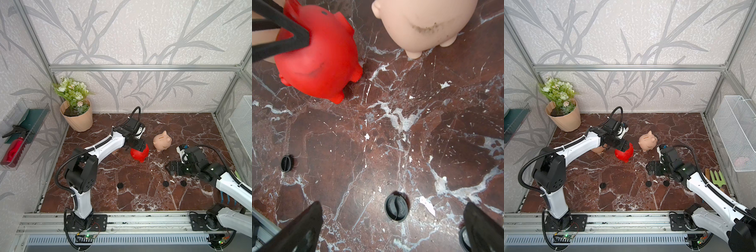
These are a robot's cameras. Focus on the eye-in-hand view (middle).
vertical gripper-frame offset to the black plug at <396, 208> (m)? Answer: 0.106 metres down
how far left or right do the fingers have to go to be in line with the black plug at <396, 208>
(in m) Answer: 0.006 metres right
